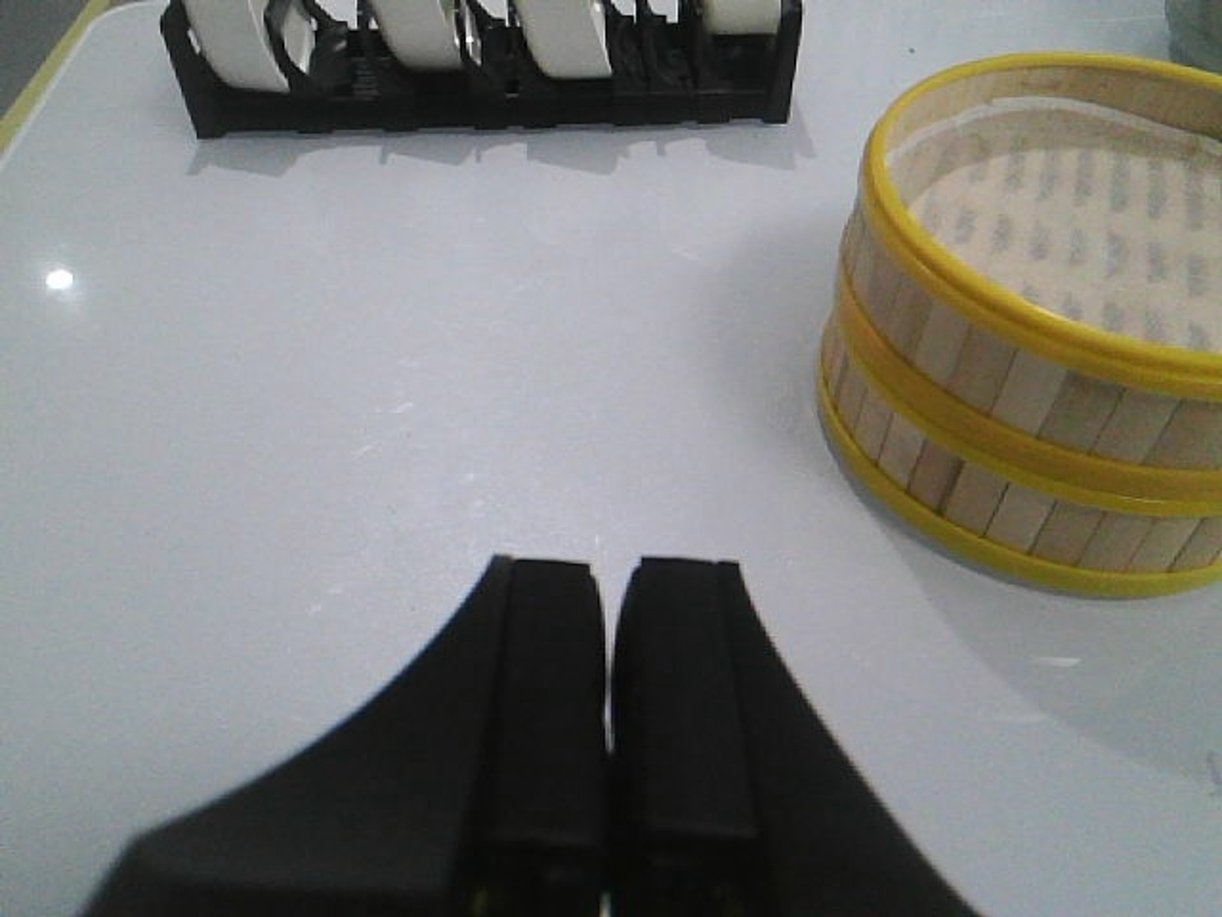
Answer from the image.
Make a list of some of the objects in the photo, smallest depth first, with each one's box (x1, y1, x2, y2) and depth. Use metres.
- round bamboo steamer basket: [819, 53, 1222, 596]; 0.329 m
- black dish rack: [160, 0, 802, 138]; 0.649 m

